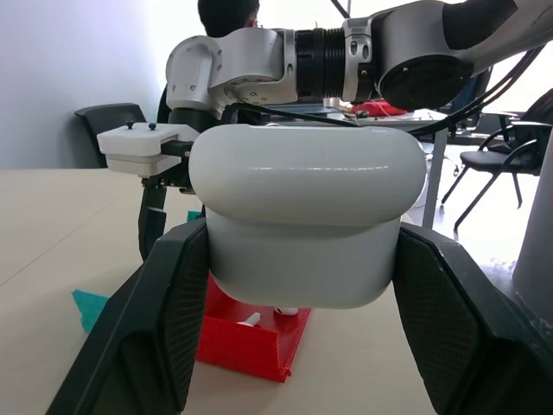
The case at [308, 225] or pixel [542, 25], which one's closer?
Pretty sure it's the case at [308, 225].
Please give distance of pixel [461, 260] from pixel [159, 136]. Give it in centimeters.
Looks like 20.2 cm.
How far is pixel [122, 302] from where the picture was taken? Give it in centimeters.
It's roughly 6.4 cm from the lens.
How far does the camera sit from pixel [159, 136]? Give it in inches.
Around 8.9 in.
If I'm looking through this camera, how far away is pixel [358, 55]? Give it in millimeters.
Roughly 260 mm.
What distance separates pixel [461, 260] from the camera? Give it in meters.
Pixel [461, 260] sits about 0.070 m away.
